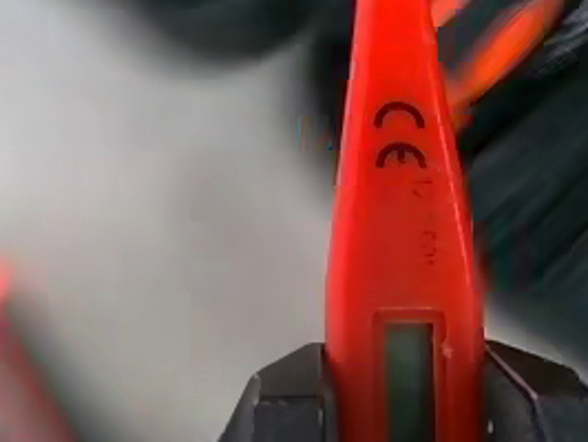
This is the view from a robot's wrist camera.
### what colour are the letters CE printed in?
black

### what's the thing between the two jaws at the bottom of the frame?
slim plastic handheld tool with a small window

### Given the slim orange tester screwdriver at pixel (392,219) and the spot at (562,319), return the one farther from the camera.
the spot at (562,319)

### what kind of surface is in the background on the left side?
It's a plain, light grey surface, out of focus.

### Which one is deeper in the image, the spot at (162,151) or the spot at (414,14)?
the spot at (162,151)

